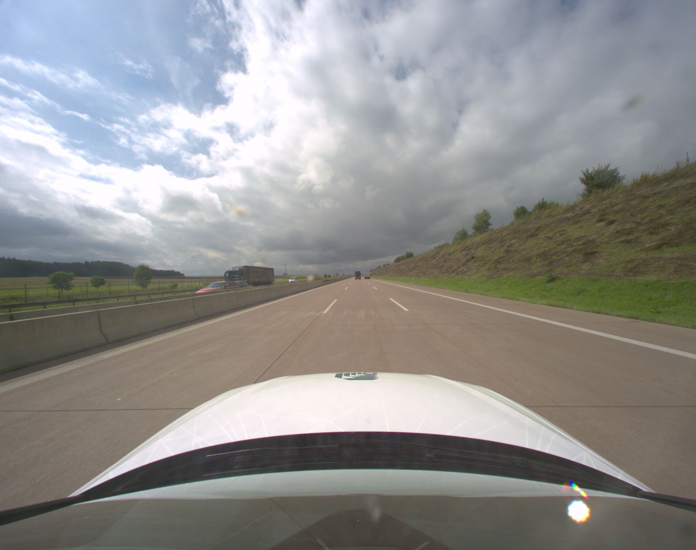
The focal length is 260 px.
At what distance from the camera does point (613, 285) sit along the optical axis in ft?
45.0

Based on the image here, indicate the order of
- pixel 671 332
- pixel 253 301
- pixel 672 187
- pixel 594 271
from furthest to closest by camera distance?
pixel 672 187, pixel 594 271, pixel 253 301, pixel 671 332

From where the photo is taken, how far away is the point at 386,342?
5917 mm

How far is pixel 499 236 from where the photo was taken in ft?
142

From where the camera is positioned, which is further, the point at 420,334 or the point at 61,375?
the point at 420,334

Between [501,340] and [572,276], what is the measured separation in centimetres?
1597

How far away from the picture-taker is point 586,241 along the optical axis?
66.2ft

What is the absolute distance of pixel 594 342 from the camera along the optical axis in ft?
18.5

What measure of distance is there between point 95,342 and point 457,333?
8.49 m

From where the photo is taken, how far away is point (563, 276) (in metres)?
18.0

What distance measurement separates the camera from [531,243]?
2896 centimetres

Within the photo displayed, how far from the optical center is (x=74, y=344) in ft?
18.0

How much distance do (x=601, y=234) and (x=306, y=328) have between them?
79.4 ft

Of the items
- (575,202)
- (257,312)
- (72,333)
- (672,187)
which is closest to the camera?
(72,333)

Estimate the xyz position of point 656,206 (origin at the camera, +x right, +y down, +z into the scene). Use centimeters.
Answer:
(2103, -459, 1801)

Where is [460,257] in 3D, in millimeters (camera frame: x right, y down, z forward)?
(20098, -3015, 48810)

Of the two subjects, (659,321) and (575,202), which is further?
(575,202)

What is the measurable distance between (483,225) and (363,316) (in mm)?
63034

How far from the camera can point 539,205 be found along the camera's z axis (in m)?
42.4

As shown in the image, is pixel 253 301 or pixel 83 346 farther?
pixel 253 301

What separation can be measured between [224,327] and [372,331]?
453 cm

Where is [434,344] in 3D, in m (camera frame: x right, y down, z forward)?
(1.76, 1.51, 5.62)

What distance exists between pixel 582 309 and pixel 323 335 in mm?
10582
